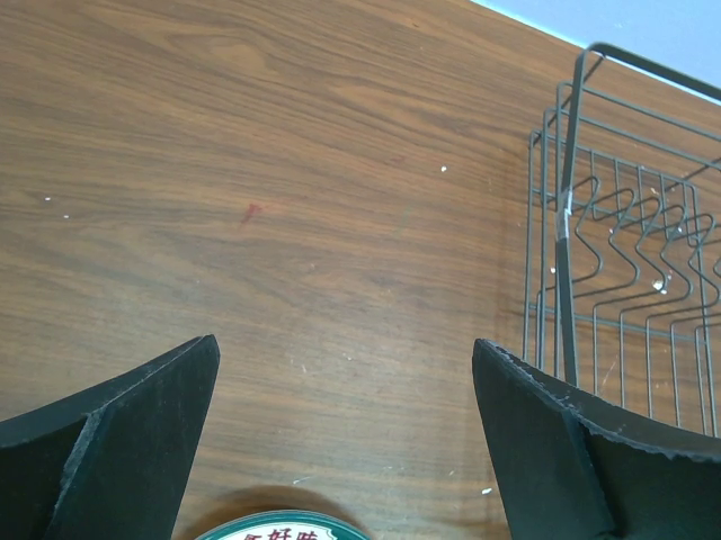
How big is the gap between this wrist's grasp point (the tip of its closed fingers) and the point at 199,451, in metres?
0.199

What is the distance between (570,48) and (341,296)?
0.396 metres

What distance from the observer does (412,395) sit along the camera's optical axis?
1.122 ft

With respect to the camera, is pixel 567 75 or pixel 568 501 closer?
pixel 568 501

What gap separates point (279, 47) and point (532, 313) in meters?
0.323

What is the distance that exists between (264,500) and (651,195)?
483 millimetres

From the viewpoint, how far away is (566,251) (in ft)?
0.972

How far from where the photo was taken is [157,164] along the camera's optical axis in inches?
12.83

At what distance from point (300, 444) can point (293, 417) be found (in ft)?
0.063

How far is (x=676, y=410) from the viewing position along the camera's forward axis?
1.359 feet

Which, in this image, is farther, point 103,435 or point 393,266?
point 393,266

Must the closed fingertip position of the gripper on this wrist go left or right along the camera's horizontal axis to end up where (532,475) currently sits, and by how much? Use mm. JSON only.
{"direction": "right", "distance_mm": 44}

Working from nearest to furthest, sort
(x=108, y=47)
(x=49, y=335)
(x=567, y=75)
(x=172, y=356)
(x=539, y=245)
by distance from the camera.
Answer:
(x=172, y=356)
(x=49, y=335)
(x=108, y=47)
(x=539, y=245)
(x=567, y=75)

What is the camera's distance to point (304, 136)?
1.203 feet

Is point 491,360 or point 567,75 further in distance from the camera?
point 567,75

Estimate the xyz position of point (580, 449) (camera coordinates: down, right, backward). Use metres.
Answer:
(0.030, 0.036, -0.074)

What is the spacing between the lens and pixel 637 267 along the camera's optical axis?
438 mm

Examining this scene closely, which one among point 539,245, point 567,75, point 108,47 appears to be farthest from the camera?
point 567,75

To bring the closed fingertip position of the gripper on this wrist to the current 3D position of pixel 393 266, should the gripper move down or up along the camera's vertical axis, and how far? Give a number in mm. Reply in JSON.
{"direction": "up", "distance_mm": 31}

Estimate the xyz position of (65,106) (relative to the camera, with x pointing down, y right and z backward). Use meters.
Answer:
(-0.122, -0.220, -0.316)

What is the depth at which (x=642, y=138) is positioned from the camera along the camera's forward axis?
494mm

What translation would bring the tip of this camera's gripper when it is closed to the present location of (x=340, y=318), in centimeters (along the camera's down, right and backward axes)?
(1.1, -1.3, -19.1)

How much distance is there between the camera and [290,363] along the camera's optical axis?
12.60 inches

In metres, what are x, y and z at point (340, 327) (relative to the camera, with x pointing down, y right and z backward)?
(0.042, -0.021, -0.338)

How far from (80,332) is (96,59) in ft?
0.684

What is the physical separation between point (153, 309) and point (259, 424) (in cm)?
10.8

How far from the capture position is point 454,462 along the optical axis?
1.113 feet
